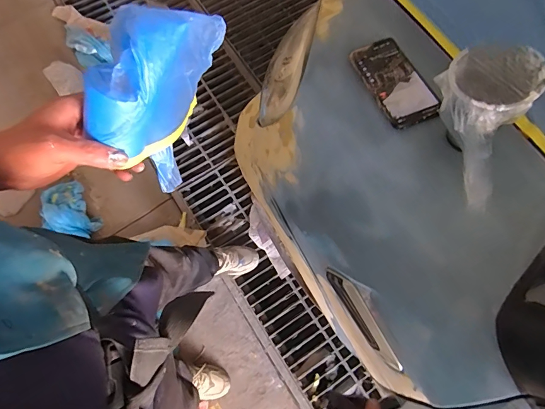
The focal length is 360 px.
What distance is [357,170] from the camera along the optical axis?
1.672ft

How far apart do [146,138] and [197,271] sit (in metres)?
0.769

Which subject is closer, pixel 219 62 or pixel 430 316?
pixel 430 316

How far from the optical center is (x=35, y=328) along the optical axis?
21.8 centimetres

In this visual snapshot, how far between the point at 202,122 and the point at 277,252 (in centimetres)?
66.4

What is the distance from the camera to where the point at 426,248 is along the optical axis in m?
0.465

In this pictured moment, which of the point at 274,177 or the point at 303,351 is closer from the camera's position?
the point at 274,177

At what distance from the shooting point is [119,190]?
1.498m

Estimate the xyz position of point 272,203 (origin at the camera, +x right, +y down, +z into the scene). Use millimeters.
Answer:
(-1, -2, 757)

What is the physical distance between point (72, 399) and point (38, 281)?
0.083m

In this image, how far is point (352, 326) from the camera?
727 mm

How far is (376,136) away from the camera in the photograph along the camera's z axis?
506 millimetres

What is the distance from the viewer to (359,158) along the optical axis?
0.509m

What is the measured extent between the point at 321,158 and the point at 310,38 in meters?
0.248

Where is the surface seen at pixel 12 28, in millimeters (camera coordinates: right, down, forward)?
(-1232, -834, 1713)

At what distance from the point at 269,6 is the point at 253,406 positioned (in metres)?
1.739

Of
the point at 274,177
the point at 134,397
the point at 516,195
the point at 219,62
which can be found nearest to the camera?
the point at 134,397

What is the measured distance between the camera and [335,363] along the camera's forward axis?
126.2 centimetres

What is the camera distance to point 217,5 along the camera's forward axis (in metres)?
1.793

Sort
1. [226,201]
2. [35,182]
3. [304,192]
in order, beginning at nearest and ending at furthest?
[35,182] < [304,192] < [226,201]

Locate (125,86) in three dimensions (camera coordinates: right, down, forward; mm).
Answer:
(-139, -111, 341)

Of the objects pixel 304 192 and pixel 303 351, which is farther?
pixel 303 351

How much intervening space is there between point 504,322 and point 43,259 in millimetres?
462
